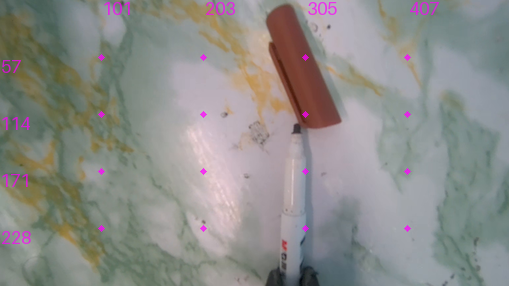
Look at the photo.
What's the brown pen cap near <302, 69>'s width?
1.4 cm
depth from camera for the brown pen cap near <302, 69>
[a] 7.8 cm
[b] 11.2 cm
a
